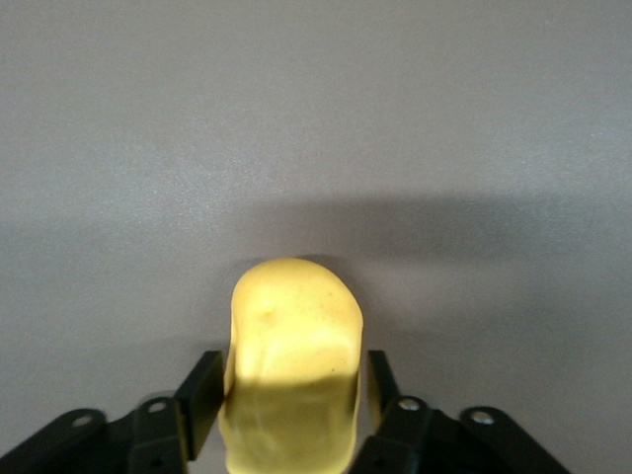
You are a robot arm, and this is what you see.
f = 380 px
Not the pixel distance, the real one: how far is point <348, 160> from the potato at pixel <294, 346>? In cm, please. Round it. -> Straight line: 9 cm.
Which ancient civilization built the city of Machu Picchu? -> The Inca built Machu Picchu in the 15th century.
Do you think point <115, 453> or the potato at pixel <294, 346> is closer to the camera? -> Point <115, 453>, by the look of it.
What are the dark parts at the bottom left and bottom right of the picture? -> Black gripper fingers
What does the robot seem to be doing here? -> Grasping or releasing an object
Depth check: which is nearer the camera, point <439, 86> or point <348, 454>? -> Point <348, 454> is nearer.
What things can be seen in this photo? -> A smooth yellow lump, two black gripper fingers and a plain grey surface are in view.
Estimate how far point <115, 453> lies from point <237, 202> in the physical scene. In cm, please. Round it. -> 11 cm
